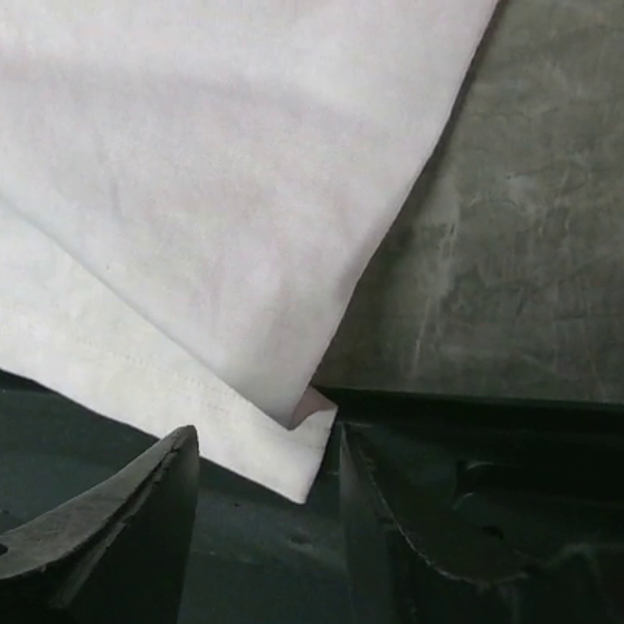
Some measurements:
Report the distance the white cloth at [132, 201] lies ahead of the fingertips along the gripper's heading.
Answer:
3.7 centimetres
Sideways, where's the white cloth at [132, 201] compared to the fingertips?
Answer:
3.1 centimetres left
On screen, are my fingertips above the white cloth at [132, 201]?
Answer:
no
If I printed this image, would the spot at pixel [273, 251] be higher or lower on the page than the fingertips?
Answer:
higher
